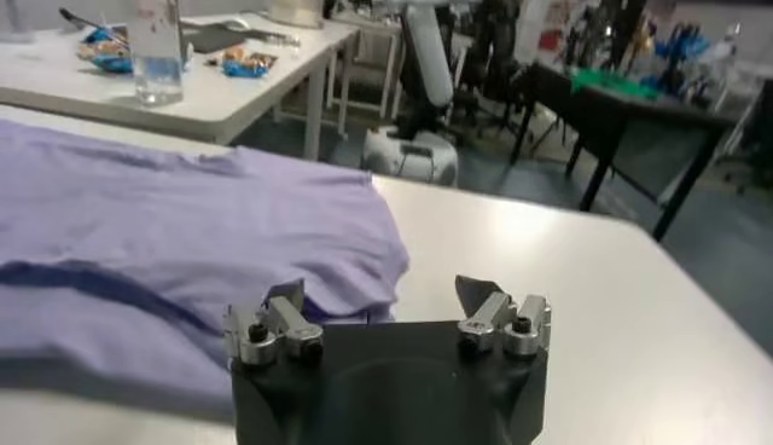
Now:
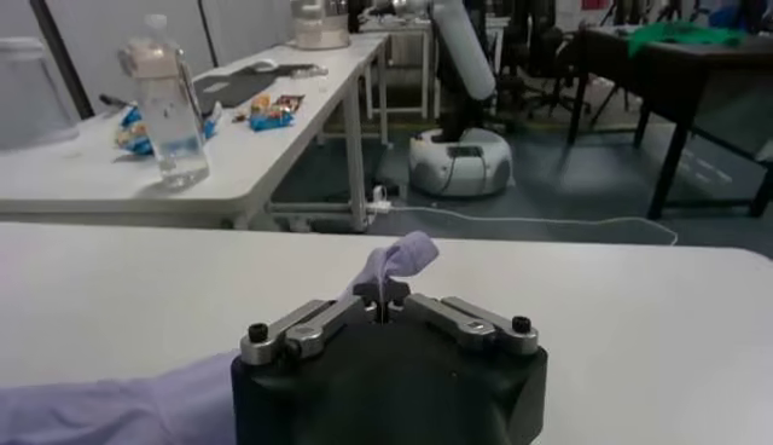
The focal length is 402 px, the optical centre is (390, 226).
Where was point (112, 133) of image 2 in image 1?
[73, 47]
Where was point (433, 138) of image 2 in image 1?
[388, 134]
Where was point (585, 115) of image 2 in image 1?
[527, 142]
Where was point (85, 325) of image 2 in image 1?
[65, 187]
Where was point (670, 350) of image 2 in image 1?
[561, 269]
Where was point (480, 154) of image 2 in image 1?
[430, 155]
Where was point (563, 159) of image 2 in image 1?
[503, 176]
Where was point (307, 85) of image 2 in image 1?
[279, 50]
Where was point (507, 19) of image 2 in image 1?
[472, 41]
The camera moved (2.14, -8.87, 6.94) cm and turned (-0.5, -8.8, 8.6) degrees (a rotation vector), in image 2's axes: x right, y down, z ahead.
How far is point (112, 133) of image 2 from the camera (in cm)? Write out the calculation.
In image 1: (73, 47)
Lens distortion: small
With the camera's turn undone = (73, 47) rotated by (0.5, 8.8, -8.6) degrees = (142, 102)
Shift in y = 102 - 133 = -31 px
Pixels from centre = 102 - 226 = -124 px
Depth = (focal length * move down - pixels from centre * move ahead) / shift = (402 * (-8.87) - (-124) * 6.94) / (-31) = (-3565.74 - (-860.56)) / (-31) = -2705.18 / (-31) = 87.3 cm
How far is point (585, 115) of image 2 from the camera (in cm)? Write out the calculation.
In image 1: (527, 142)
Lens distortion: small
With the camera's turn undone = (527, 142) rotated by (0.5, 8.8, -8.6) degrees = (585, 107)
Shift in y = 107 - 115 = -8 px, too small to triangulate
Estimated depth ~ 338.4 cm
